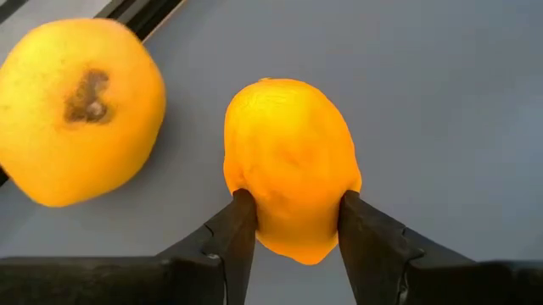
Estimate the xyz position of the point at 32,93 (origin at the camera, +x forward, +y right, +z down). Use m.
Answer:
(0.107, -0.095, -0.024)

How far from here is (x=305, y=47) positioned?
0.640 feet

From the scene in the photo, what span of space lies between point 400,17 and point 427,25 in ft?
0.07

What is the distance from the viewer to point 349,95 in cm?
18.6

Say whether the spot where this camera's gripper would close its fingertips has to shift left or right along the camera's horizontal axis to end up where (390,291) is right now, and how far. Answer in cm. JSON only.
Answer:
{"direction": "right", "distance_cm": 1.8}

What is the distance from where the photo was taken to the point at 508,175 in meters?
0.17

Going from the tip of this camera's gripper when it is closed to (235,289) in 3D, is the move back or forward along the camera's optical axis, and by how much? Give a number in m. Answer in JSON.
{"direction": "back", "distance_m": 0.041}

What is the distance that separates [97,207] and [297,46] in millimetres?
165

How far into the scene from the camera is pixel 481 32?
0.678 feet

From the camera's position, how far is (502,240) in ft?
0.54

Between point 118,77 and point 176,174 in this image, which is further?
point 176,174

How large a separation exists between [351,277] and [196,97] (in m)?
0.14

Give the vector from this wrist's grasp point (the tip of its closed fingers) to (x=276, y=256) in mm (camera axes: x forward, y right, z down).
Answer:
(45, -9, 38)

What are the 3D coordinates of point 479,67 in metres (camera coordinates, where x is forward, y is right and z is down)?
(0.198, 0.150, -0.064)

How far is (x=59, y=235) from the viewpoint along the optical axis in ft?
0.50

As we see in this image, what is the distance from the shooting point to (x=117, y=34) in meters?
0.13

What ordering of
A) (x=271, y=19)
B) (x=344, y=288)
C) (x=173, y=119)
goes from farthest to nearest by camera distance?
1. (x=271, y=19)
2. (x=173, y=119)
3. (x=344, y=288)

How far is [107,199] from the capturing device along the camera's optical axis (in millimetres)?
158

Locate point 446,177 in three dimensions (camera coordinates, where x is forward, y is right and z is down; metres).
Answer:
(0.173, 0.110, 0.014)

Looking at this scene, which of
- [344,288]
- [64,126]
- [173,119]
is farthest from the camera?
[173,119]

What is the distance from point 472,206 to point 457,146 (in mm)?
39

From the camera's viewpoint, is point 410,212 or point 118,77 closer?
point 118,77

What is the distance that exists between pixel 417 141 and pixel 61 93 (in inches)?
7.58

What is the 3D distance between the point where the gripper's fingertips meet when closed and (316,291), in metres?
0.07

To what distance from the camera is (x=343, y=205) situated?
3.72 inches

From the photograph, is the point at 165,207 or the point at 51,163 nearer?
the point at 51,163

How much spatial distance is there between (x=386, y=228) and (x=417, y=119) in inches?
5.37
